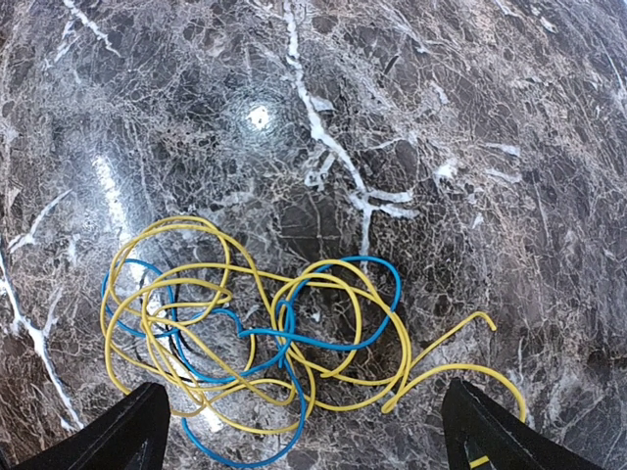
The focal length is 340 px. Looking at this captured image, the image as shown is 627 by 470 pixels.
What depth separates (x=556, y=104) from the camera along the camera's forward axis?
16.3cm

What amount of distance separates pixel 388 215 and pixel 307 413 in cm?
10.5

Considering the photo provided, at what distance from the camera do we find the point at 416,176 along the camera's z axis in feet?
0.532

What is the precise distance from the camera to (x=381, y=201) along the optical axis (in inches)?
6.37

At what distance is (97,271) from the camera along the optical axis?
0.165m

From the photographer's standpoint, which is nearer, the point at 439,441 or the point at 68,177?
the point at 439,441

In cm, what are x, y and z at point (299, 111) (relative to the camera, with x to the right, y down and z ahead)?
(-0.3, -6.6, 17.0)

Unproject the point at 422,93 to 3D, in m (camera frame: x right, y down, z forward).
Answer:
(0.066, -0.079, 0.168)

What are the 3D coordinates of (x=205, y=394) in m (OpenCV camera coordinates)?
(-0.051, 0.081, 0.154)

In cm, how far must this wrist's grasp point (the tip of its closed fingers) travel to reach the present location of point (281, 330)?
6.3

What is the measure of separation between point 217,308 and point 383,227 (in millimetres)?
90

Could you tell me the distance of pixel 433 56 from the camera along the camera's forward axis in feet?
0.559

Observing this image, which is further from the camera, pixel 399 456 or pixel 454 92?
pixel 454 92

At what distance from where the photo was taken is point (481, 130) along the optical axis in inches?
6.44

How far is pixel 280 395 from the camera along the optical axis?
153 millimetres

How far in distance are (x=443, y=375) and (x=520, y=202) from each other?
10.2 centimetres

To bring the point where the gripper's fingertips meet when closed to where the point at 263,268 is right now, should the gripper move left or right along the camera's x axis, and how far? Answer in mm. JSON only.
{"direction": "left", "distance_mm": 20}

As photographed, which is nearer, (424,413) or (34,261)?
(424,413)

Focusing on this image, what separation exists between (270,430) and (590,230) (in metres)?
0.216

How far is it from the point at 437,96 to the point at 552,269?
0.384 ft

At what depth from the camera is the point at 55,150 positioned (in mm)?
177

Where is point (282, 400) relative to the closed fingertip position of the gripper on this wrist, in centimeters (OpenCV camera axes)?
(-1.1, 3.0, 5.9)

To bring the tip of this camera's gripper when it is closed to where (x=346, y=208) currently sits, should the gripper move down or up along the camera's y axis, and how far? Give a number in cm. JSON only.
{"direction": "up", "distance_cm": 6.5}

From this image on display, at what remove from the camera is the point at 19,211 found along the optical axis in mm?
174

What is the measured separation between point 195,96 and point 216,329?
129 millimetres
